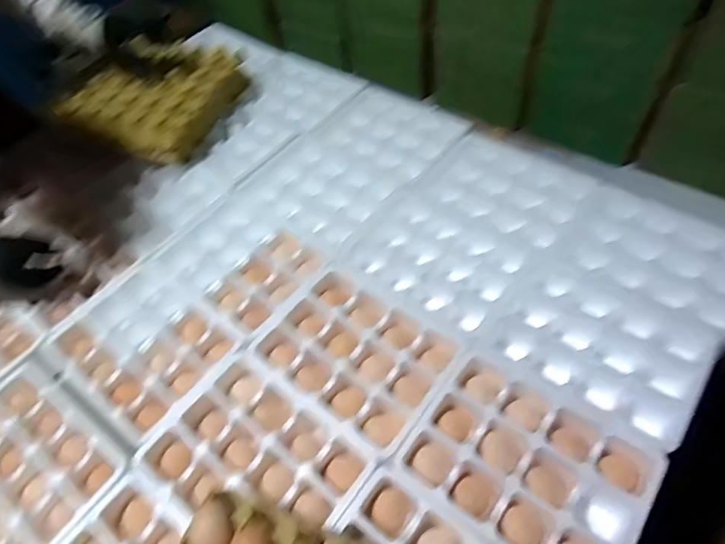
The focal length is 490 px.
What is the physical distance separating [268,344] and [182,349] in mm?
122

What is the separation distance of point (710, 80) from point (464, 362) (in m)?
0.585

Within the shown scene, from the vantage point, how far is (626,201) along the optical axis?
76.6 centimetres

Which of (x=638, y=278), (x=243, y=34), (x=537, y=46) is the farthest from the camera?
(x=243, y=34)

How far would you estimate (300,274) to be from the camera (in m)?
0.775

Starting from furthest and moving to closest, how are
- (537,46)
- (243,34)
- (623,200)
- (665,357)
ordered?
1. (243,34)
2. (537,46)
3. (623,200)
4. (665,357)

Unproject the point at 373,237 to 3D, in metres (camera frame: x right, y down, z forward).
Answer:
(0.017, -0.056, 0.801)

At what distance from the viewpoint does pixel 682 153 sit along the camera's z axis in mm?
866

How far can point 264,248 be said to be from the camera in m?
0.791

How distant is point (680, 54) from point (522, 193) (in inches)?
11.82

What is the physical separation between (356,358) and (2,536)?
18.05 inches

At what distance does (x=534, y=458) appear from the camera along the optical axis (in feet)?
1.934

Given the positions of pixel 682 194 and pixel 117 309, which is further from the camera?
pixel 682 194

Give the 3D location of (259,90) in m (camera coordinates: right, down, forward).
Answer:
(-0.221, -0.388, 1.046)

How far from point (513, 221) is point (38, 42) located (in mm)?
954

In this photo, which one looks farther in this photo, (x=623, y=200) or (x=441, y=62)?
(x=441, y=62)

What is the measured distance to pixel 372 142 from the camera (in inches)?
35.99

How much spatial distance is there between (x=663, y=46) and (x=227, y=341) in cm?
78.9

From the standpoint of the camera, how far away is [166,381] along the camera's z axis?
2.175 ft

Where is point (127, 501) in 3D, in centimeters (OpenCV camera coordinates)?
(-29.6, 28.8, 61.3)

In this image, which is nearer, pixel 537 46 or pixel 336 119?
pixel 537 46

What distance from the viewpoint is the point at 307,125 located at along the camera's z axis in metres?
0.989

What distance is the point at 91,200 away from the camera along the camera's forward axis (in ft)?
3.205
